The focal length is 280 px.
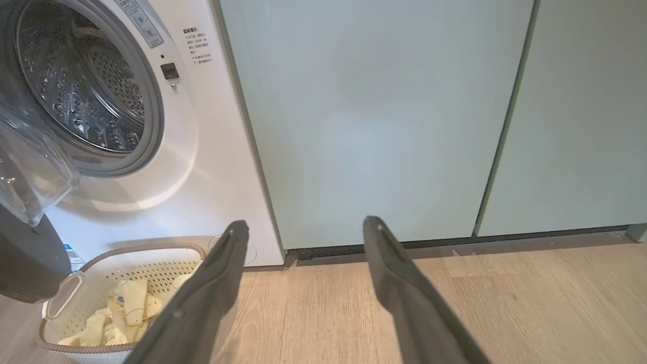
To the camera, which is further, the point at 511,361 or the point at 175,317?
the point at 511,361

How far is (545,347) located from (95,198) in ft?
3.048

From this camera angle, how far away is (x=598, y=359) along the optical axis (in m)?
0.471

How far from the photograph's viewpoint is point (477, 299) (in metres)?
0.592

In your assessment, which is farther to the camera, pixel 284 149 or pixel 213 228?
pixel 213 228

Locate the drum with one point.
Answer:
(84,93)

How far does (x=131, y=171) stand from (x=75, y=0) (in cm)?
29.7

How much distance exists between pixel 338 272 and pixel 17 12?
78.0 centimetres

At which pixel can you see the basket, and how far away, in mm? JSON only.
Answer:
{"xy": [164, 268], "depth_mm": 616}

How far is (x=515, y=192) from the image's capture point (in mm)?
560

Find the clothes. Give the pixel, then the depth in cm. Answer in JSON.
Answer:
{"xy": [125, 309], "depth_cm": 53.2}

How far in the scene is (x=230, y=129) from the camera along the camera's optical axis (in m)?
0.469

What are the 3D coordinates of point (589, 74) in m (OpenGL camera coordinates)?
(0.404, 0.164, -0.437)

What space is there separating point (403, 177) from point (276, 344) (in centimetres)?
40.7

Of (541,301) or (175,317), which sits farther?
(541,301)

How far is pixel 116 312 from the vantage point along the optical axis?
21.43 inches

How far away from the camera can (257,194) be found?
1.796 feet

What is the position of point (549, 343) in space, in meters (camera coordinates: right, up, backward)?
(0.407, -0.290, -0.503)

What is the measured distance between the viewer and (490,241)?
25.75 inches

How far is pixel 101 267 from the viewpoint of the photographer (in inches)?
22.85
